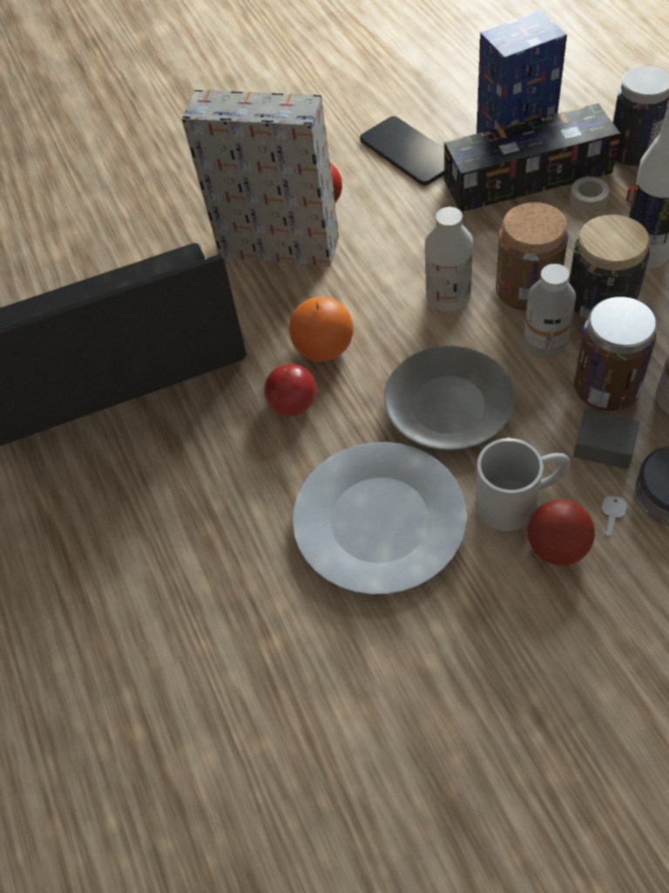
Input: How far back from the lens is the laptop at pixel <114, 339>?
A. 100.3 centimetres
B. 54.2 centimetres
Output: A
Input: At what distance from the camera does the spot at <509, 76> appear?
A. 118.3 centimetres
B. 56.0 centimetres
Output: A
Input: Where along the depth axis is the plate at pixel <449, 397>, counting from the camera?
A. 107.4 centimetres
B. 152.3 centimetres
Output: A
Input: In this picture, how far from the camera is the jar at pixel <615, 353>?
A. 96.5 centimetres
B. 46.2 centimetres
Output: A
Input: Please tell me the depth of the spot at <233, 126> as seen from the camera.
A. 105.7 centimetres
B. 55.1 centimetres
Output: A
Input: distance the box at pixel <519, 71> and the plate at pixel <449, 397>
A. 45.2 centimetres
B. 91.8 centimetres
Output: A
